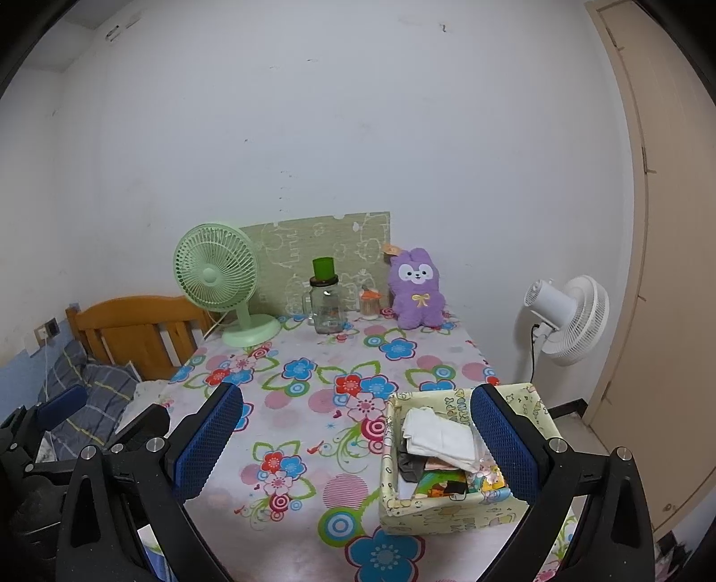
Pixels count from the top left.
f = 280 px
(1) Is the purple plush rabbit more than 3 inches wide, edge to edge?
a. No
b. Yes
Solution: b
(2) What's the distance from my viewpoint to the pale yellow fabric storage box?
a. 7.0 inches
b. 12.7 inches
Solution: a
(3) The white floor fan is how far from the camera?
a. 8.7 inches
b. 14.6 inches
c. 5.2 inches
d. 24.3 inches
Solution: d
